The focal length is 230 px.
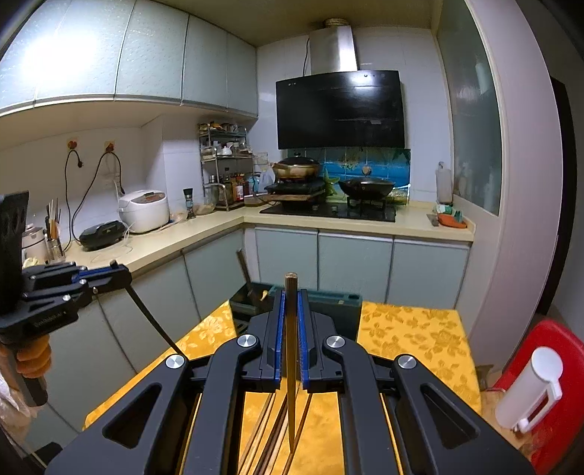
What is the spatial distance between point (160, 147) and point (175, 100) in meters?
0.31

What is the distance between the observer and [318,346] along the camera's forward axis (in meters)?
0.08

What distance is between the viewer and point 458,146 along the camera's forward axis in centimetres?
102.0

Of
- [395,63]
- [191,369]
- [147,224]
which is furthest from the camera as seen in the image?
[395,63]

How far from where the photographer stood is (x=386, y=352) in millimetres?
410

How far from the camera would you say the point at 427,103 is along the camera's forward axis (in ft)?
3.65

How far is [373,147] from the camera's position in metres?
1.36

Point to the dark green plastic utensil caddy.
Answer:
[323,308]

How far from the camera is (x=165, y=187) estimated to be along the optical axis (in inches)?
46.70

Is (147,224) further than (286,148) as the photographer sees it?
No

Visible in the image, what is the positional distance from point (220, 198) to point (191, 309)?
2.500 ft

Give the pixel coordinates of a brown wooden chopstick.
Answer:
(290, 355)

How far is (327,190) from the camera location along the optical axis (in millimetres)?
1594

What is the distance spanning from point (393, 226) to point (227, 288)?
0.91 meters

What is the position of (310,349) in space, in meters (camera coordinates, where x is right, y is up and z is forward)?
(0.006, -0.039, 0.074)

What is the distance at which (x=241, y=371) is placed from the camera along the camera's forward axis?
64 millimetres

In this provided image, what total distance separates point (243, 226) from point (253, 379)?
125.7 centimetres

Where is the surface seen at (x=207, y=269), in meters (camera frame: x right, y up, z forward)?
(-0.405, -0.151, 1.049)

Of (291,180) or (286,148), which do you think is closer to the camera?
(291,180)
